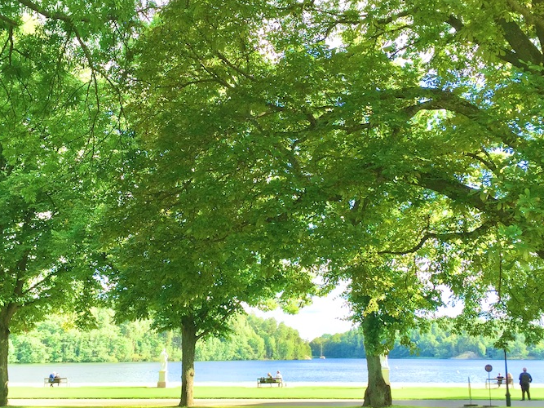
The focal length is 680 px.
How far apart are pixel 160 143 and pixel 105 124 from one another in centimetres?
188

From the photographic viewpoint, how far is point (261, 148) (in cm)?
1262

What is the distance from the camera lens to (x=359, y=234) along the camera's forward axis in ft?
42.9

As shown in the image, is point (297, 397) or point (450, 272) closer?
point (450, 272)

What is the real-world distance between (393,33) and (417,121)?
12.0 feet

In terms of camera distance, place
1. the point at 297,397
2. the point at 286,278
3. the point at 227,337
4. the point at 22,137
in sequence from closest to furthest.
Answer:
1. the point at 22,137
2. the point at 286,278
3. the point at 227,337
4. the point at 297,397

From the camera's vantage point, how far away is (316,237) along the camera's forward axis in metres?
13.2

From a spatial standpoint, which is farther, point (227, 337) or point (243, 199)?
point (227, 337)

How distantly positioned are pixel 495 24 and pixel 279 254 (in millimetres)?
5816

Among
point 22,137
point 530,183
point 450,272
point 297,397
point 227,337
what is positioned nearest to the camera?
point 530,183

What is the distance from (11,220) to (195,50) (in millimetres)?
15158

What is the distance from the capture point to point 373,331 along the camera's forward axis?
26.5 m

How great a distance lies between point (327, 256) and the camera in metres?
13.2

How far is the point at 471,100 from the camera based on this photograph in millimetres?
13143

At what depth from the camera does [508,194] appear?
411 inches

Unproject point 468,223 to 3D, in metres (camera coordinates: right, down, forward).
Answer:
(4.91, 0.48, 16.99)

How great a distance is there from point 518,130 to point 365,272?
272 inches

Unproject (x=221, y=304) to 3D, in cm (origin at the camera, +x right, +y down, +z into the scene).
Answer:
(-209, 417, 2817)

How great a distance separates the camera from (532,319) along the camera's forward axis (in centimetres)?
1880

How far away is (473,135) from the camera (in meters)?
11.6

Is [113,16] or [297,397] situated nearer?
[113,16]

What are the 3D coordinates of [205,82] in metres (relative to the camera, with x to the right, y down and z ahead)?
(-1.46, -2.67, 15.00)

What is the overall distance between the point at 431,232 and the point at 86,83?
9.02m
